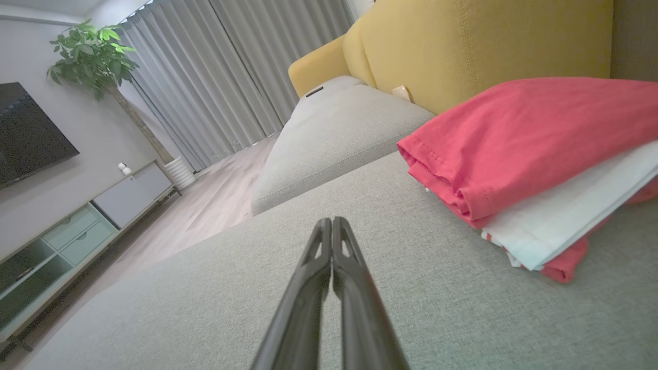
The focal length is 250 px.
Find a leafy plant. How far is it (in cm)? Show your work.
Location: (93, 57)
Edge pixels: (54, 81), (120, 42)
Size in pixels = sqrt((120 - 54)^2 + (81 - 42)^2) = 77 px
Physical size: about 77.3 cm
Depth = focal length * physical size / size in pixels = 250 * 77.3 / 77 = 251.0 cm
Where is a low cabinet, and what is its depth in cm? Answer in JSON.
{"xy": [77, 226], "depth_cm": 181.5}
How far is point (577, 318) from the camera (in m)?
0.14
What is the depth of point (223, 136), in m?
3.75
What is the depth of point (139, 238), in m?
2.24
